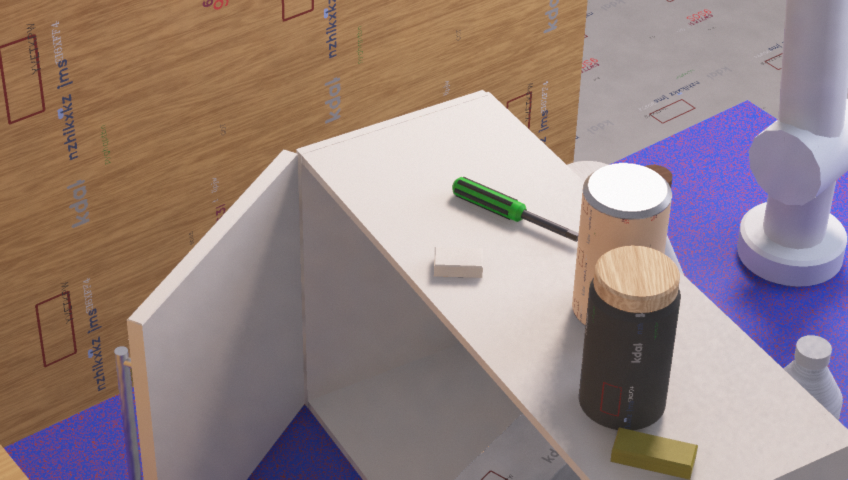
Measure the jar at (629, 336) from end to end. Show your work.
Real size ≈ 13.6 cm
Edges: (618, 428), (640, 246)
Size in the image = √((640 − 618)² + (428 − 246)²) = 183 px
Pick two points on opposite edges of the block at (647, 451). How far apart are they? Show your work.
Real size ≈ 5.7 cm
Edges: (614, 444), (694, 462)
Size in the image = √((694 − 614)² + (462 − 444)²) = 82 px
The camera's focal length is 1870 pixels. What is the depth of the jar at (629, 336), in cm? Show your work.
Distance = focal length × real size ÷ size in the image = 1870 × 13.6 ÷ 183 = 139.0 cm
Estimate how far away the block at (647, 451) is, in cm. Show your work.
Distance = focal length × real size ÷ size in the image = 1870 × 5.7 ÷ 82 = 130.0 cm
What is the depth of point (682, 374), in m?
1.401
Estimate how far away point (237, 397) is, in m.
1.644
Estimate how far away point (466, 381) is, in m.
1.819
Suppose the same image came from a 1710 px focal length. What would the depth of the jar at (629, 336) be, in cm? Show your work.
Distance = focal length × real size ÷ size in the image = 1710 × 13.6 ÷ 183 = 127.1 cm
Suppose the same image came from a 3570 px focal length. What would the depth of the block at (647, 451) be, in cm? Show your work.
Distance = focal length × real size ÷ size in the image = 3570 × 5.7 ÷ 82 = 248.2 cm
